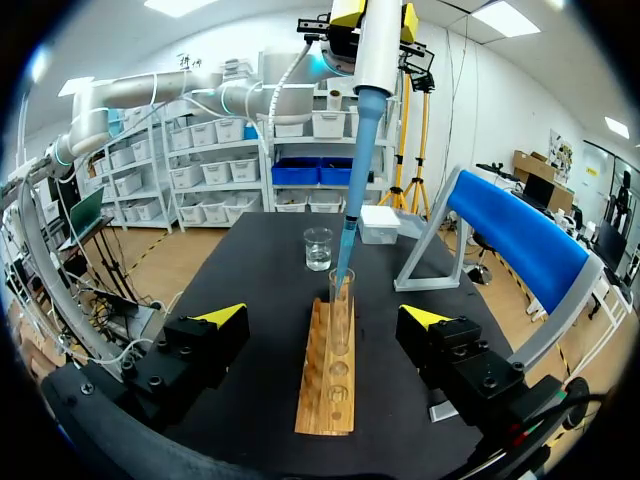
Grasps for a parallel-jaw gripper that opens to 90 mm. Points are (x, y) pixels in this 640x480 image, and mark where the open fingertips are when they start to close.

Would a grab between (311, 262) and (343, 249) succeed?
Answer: No

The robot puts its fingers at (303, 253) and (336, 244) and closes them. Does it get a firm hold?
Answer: Yes

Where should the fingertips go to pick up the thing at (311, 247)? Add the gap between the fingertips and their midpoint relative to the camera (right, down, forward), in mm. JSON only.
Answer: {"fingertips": [[300, 245], [336, 244]], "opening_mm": 82, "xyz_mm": [-14, 25, 481]}

